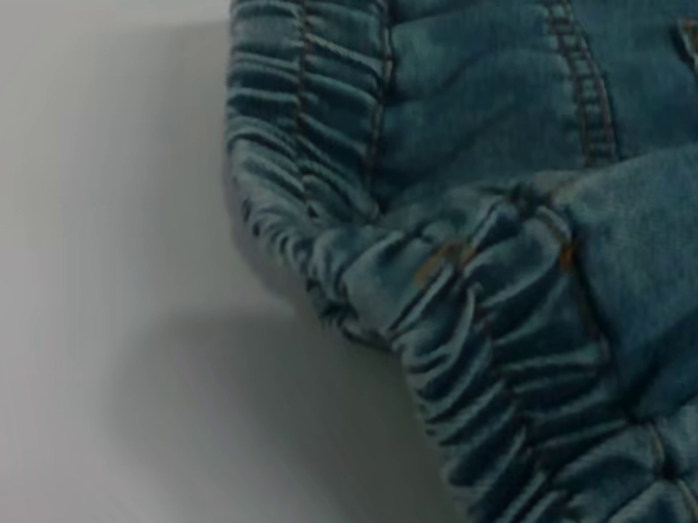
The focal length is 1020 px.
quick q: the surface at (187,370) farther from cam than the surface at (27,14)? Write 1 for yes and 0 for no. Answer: 0
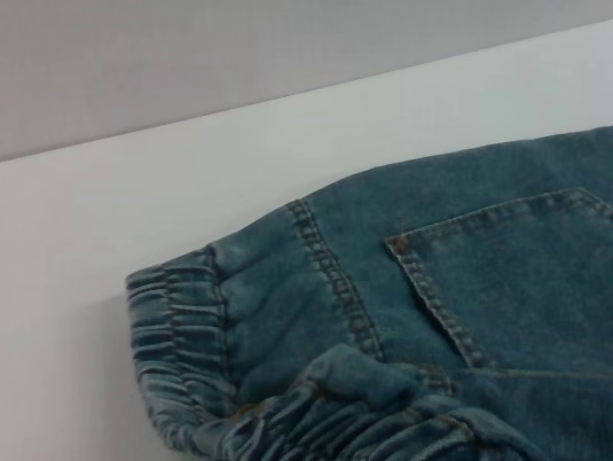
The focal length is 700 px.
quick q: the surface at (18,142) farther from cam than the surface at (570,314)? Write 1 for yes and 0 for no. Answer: 1
